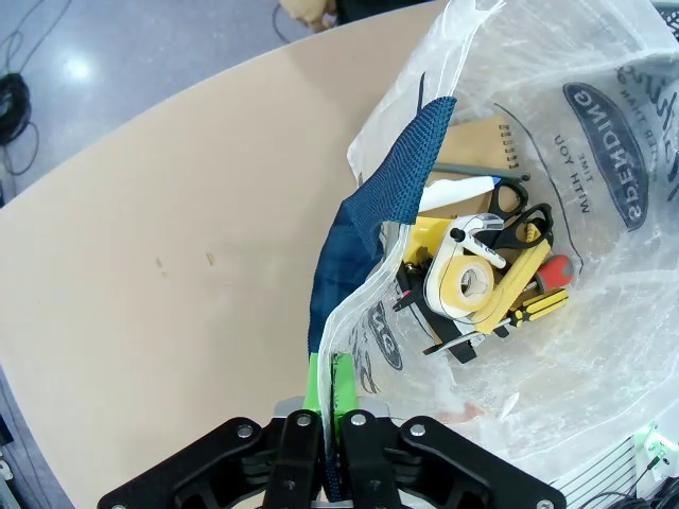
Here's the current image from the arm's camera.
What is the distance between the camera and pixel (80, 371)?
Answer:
Roughly 0.383 meters
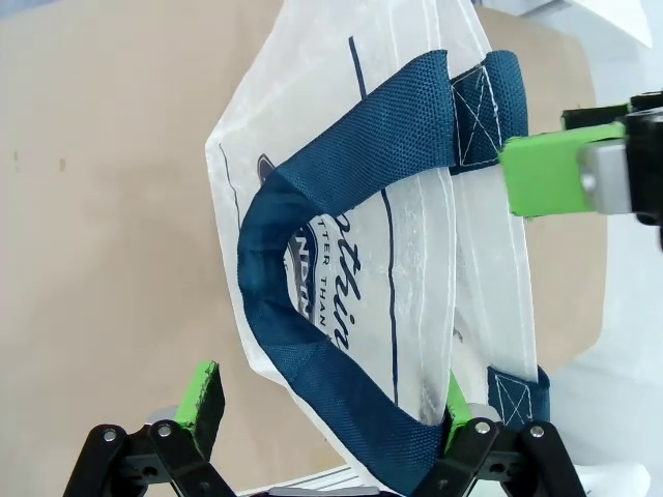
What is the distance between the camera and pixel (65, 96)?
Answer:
Roughly 0.281 meters
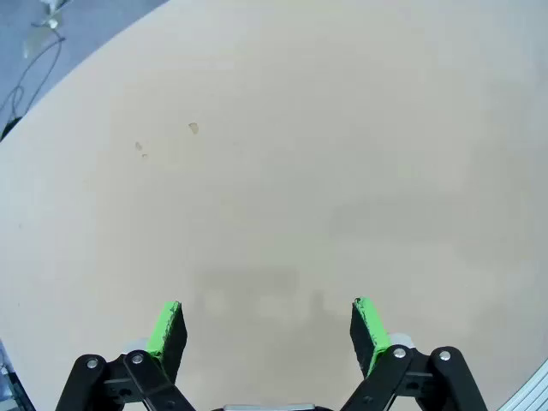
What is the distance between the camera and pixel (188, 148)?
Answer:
Roughly 0.275 meters
